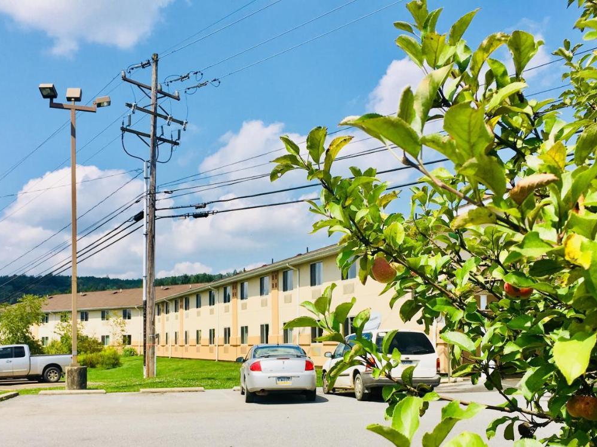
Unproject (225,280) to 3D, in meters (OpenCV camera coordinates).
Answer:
(-5.24, 4.14, 43.41)

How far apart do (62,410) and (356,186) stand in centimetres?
1404

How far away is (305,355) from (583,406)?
15.0 m

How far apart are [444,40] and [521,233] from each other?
80cm

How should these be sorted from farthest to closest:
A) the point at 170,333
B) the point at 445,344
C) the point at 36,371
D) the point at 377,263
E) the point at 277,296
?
the point at 170,333, the point at 277,296, the point at 36,371, the point at 445,344, the point at 377,263

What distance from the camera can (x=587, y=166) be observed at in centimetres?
143

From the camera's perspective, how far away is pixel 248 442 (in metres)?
9.42

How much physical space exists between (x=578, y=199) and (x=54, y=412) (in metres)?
14.7

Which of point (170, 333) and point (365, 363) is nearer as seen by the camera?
point (365, 363)

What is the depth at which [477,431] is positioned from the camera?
9.24 meters

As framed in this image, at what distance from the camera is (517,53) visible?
2048 millimetres

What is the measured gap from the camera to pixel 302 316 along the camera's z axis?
7.16ft

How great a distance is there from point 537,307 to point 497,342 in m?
0.21

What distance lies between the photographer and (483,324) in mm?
2452

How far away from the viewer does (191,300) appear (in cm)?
5384

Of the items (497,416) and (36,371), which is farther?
(36,371)

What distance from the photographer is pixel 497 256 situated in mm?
2603

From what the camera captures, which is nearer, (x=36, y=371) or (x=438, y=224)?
(x=438, y=224)

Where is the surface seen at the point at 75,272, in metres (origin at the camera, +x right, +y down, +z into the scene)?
(-7.22, 1.58, 19.68)

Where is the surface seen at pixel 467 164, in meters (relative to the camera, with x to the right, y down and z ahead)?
(0.35, -0.12, 1.21)

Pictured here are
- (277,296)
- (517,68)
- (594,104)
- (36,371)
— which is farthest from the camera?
(277,296)

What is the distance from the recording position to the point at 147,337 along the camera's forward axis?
947 inches

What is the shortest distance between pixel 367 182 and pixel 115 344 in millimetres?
67666
